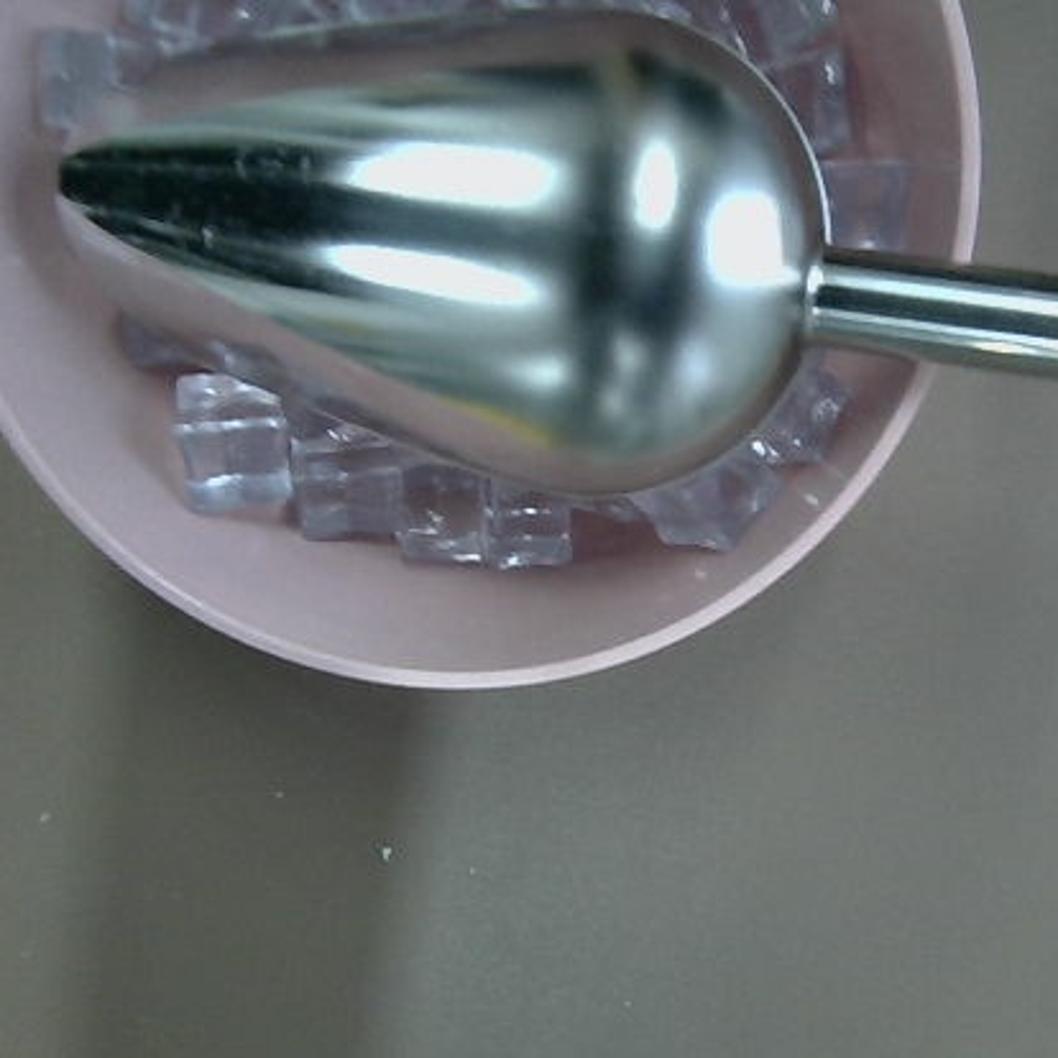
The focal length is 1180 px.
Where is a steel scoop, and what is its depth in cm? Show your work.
Location: (517, 244)
Edges: (630, 490), (779, 101)
Span in the image = √((779 − 630)² + (490 − 101)²) = 417 px
Physical span ≈ 7.8 cm
Distance from the camera = focal length × physical span / span in the image = 1180 × 7.8 / 417 = 22.1 cm
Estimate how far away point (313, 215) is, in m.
0.221
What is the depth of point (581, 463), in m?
0.233
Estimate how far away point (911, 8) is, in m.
0.231
